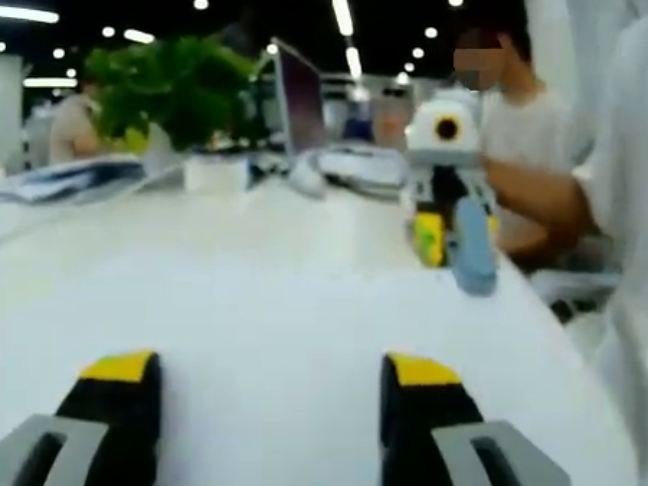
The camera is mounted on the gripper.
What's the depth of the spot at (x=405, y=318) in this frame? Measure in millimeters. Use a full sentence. The distance between the lens and the spot at (x=405, y=318) is 171 millimeters.
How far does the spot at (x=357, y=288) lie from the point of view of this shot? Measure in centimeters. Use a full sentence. From the viewpoint of this photo, the spot at (x=357, y=288) is 20.2 centimeters away.
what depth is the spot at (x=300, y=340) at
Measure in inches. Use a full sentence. The depth of the spot at (x=300, y=340) is 5.9 inches.
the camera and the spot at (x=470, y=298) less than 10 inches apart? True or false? true
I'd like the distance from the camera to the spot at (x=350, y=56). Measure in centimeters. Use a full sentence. Along the camera's viewing axis, the spot at (x=350, y=56) is 477.1 centimeters out.
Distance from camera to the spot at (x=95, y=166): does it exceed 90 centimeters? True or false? false
